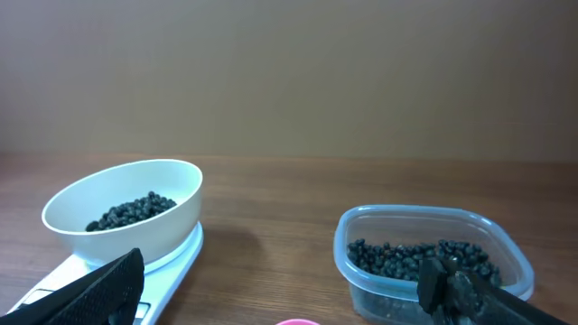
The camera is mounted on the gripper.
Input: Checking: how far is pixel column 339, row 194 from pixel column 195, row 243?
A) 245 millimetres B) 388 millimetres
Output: A
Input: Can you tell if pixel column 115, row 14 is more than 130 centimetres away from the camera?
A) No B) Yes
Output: A
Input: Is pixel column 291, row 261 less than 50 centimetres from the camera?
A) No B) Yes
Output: B
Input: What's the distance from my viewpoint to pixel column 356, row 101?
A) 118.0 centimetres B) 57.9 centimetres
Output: B
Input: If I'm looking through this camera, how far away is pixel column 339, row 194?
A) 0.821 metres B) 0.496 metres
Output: B
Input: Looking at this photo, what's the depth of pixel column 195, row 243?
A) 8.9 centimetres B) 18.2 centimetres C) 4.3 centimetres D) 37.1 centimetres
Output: D
